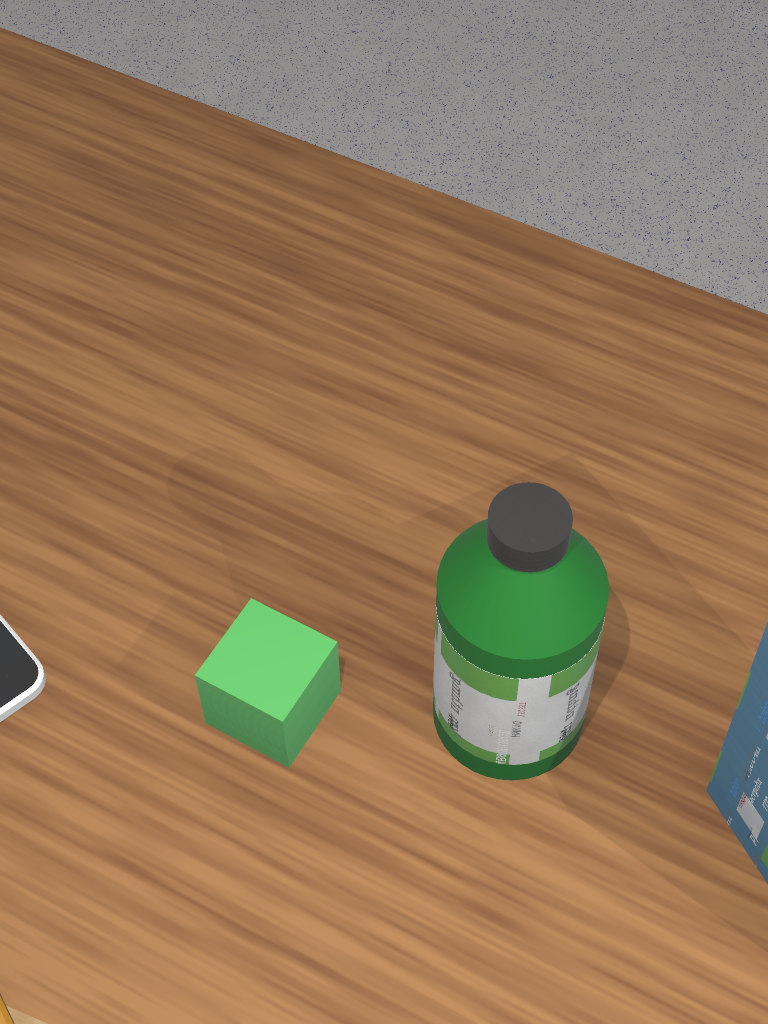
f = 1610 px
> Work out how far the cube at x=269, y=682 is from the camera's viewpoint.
650mm.
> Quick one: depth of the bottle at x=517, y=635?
583mm.
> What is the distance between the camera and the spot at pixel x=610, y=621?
714mm.
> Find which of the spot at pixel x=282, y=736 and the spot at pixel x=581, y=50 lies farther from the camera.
The spot at pixel x=581, y=50.
